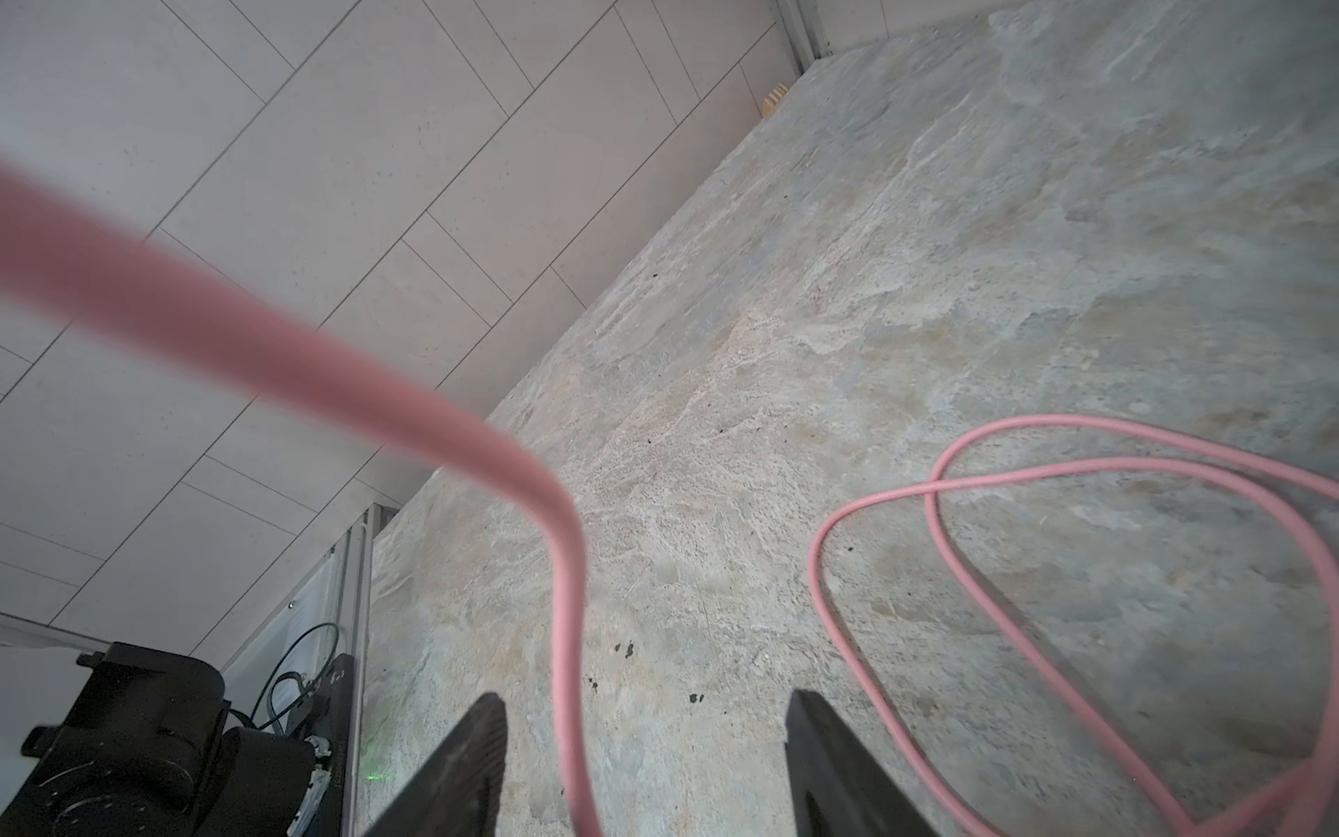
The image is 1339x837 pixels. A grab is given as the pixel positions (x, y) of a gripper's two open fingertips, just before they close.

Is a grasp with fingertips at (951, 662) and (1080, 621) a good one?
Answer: Yes

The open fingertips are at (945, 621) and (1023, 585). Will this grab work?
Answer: Yes

